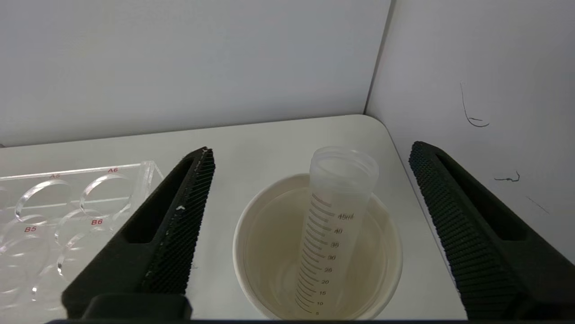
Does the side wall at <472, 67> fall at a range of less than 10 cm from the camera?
no
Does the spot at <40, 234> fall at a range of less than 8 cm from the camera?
no
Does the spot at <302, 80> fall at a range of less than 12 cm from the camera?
no
